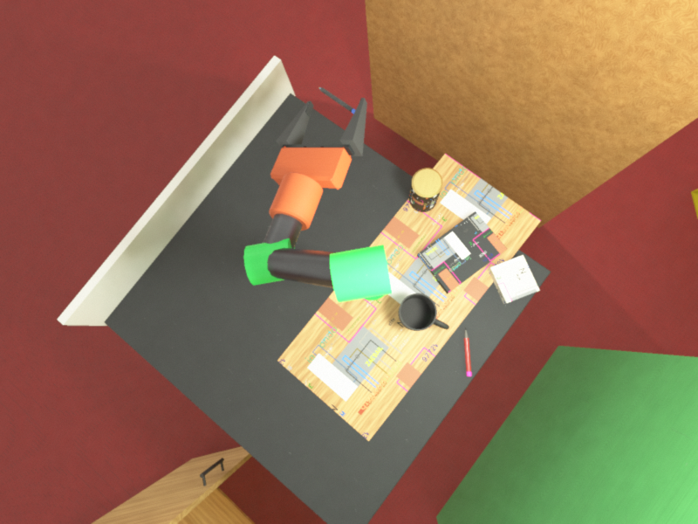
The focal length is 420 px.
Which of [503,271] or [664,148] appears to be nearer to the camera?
[503,271]

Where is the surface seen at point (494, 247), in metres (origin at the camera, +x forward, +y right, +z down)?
(0.954, 0.329, -0.033)

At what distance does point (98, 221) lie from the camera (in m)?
1.838

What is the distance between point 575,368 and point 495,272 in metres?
0.620

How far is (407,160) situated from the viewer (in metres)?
1.747

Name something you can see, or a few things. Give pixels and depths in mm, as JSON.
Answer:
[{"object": "mug", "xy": [419, 313], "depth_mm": 968}, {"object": "box", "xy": [461, 252], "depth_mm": 959}, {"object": "pen", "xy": [467, 354], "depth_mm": 938}]

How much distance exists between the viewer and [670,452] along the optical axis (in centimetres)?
75.8

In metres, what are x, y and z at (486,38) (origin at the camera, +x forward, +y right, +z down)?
(0.982, 0.321, -0.520)

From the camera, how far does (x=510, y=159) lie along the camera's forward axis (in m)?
1.358

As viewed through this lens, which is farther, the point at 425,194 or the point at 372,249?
the point at 425,194

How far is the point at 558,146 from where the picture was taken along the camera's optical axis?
1.142 meters

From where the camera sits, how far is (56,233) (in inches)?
72.73

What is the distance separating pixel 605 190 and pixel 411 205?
108.1 centimetres

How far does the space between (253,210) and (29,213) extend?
1.447m

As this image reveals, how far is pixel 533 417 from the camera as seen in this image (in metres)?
1.356

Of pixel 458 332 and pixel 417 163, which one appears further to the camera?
pixel 417 163

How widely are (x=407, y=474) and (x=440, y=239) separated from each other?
1.017 meters

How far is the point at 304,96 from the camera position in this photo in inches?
72.42
